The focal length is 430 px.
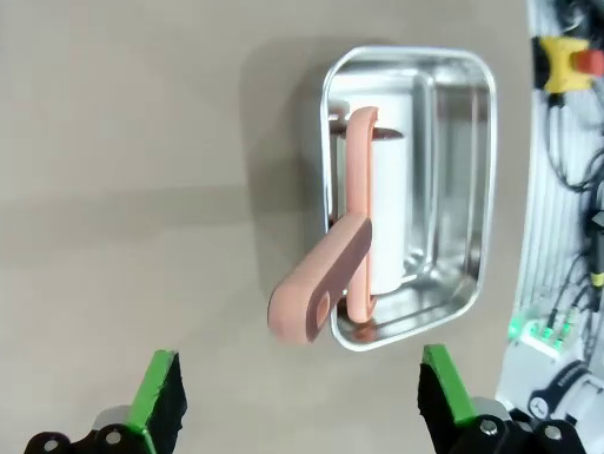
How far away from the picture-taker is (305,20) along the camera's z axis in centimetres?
25.2

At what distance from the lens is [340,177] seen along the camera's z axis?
0.811 feet

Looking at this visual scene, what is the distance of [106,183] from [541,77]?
22.55 inches

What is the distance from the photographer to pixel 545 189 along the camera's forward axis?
1.983 feet

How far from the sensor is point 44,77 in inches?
7.93

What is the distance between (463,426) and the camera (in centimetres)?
9.5

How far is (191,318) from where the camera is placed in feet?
0.911

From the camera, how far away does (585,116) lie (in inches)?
23.80

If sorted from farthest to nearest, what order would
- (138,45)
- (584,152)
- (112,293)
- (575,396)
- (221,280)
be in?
(584,152), (575,396), (221,280), (112,293), (138,45)

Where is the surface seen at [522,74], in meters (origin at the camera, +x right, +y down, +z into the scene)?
(0.198, -0.138, 0.334)

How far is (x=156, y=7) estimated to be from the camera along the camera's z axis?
21.5 centimetres

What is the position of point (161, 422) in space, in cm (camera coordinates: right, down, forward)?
(-4.0, 5.6, 10.9)

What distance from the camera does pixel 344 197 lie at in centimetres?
24.5

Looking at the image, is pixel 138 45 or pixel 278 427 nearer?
pixel 138 45

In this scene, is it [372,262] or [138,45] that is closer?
[138,45]

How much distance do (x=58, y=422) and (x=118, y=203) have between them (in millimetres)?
174

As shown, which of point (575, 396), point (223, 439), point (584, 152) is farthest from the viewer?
point (584, 152)

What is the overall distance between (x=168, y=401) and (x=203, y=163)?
164mm

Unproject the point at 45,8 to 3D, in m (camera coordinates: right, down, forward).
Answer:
(-0.144, -0.125, 0.190)

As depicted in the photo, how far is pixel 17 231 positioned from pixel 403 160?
24.0 cm

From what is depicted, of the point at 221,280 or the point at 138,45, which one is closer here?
the point at 138,45

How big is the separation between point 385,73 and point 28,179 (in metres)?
0.238

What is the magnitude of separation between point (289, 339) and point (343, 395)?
232 millimetres
